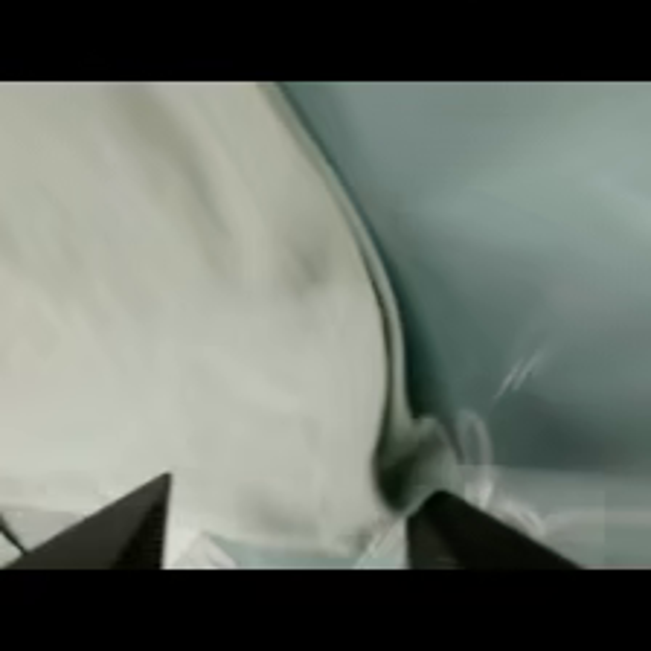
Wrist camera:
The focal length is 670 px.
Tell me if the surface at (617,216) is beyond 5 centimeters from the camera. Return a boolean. True
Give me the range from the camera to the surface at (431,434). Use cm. That's 17.8 centimeters.
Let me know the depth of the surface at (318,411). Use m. The camera is 0.196 meters from the surface at (318,411).
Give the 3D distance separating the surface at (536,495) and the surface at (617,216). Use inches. About 3.0 inches apart.
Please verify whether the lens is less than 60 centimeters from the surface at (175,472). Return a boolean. True
